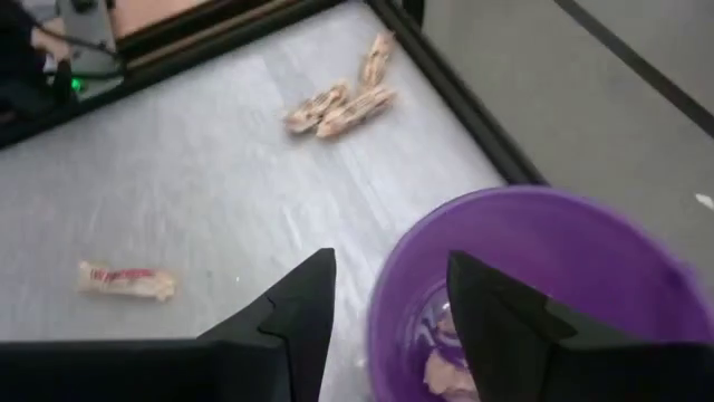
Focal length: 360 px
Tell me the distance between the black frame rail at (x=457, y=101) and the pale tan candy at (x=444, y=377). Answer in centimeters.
23.4
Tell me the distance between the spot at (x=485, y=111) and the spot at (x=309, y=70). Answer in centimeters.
18.6
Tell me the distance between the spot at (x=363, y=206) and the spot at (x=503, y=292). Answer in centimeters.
23.8
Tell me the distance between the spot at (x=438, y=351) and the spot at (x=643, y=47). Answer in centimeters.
172.5
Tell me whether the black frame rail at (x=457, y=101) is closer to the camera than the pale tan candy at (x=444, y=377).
Nope
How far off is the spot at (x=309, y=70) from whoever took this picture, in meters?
0.385
